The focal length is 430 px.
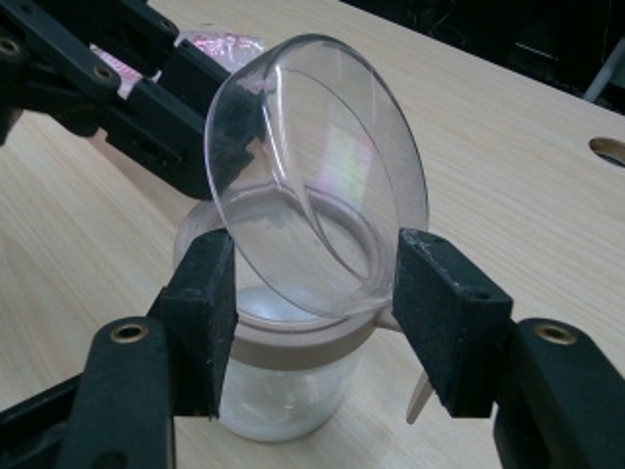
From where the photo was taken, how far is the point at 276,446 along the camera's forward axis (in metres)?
0.192

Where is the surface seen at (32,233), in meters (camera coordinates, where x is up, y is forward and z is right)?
(0.001, 0.256, -0.178)

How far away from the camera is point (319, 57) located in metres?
0.103

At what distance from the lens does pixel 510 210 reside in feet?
1.092

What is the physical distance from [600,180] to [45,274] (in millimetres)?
429

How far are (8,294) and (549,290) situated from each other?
0.326 metres

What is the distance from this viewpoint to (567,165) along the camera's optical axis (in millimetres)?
387

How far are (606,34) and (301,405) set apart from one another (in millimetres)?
1994

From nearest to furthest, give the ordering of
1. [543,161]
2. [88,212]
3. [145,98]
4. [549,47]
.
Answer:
[145,98]
[88,212]
[543,161]
[549,47]

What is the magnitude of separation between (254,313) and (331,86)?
0.218 feet

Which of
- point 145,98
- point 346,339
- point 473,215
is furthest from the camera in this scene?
point 473,215

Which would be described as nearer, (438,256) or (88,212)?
(438,256)

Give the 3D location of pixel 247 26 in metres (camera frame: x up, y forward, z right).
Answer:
(0.256, 0.516, -0.081)

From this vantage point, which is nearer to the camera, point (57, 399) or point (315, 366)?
point (57, 399)

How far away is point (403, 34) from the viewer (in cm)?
55.7

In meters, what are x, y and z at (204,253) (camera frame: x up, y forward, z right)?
(-0.004, 0.082, -0.021)

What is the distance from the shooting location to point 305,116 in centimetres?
9.8

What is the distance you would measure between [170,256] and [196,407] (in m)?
0.203

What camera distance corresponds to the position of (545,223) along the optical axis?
326 mm

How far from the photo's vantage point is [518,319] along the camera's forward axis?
0.260 metres

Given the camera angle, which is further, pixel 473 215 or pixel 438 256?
pixel 473 215

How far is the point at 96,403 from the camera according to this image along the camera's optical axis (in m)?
0.049

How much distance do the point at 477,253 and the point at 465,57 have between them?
1.091ft
